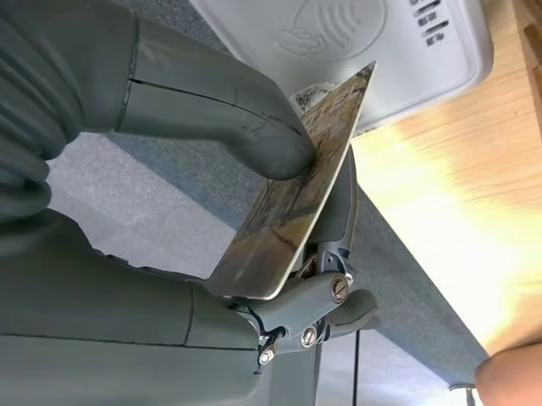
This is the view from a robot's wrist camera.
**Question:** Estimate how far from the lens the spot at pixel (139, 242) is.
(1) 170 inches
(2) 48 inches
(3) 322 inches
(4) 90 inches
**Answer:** 4

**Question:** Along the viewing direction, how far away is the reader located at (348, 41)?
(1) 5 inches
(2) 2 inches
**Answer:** 1

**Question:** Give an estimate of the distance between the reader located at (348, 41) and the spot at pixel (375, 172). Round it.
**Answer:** 4 inches

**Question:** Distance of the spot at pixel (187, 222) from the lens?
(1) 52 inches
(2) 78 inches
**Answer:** 2

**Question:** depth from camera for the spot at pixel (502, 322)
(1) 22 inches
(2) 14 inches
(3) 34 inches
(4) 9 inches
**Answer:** 2

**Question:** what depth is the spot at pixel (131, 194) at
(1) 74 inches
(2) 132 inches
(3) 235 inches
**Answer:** 1

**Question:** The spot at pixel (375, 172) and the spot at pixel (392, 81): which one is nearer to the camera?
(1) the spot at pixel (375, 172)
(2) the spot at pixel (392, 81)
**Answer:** 2

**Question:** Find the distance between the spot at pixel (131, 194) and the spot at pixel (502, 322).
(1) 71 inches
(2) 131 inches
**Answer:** 1

